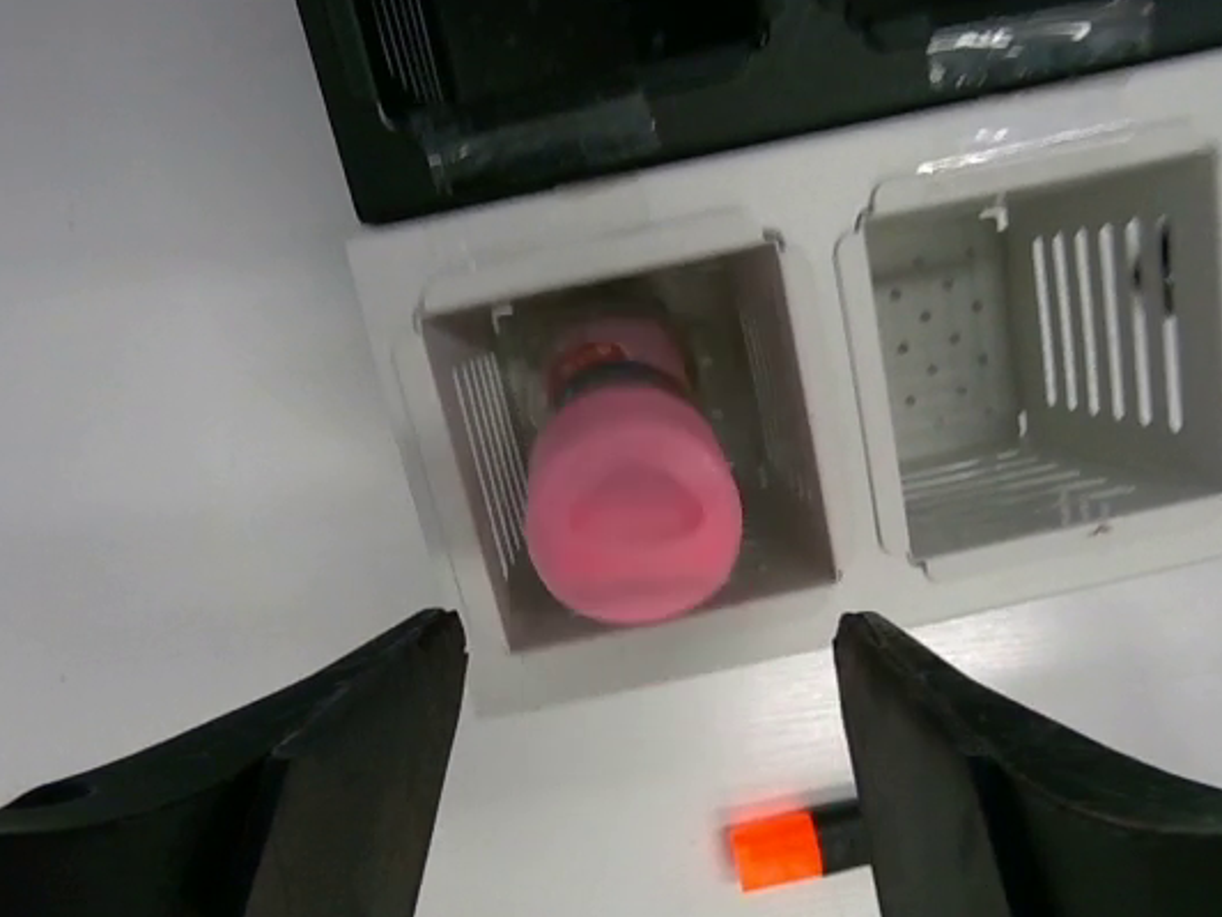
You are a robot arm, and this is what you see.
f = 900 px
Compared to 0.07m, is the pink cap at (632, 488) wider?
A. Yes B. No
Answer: B
